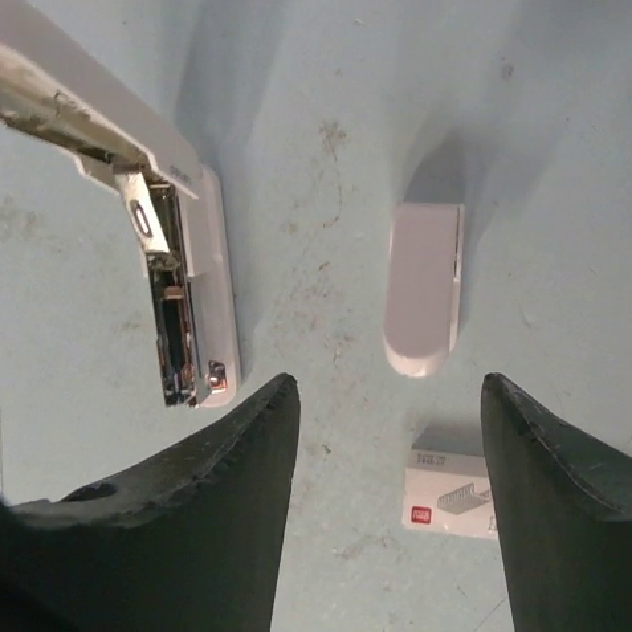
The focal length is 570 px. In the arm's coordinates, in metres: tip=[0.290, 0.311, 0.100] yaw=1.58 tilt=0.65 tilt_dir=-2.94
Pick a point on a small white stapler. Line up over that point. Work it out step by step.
Small white stapler: pixel (16, 74)
Spot straight below the gripper: (402, 349)
Gap right in the picture ≈ -0.086 m
Gap up in the picture ≈ 0.078 m
Picture right, in the arm's axes = (cos(yaw), sin(yaw)) = (cos(1.58), sin(1.58)) = (-0.009, 1.000)
Picture up, in the arm's axes = (-sin(yaw), cos(yaw)) = (-1.000, -0.009)
Move = gap right × picture right + gap up × picture up = -0.086 × (-0.009, 1.000) + 0.078 × (-1.000, -0.009) = (-0.077, -0.087) m
Target = tip + move = (0.290, 0.311) + (-0.077, -0.087) = (0.213, 0.224) m
Distance to move = √((-0.077)² + (-0.087)²) = 0.116 m
Already lined up (within 0.02 m)? 0.116 ≥ 0.02, so no
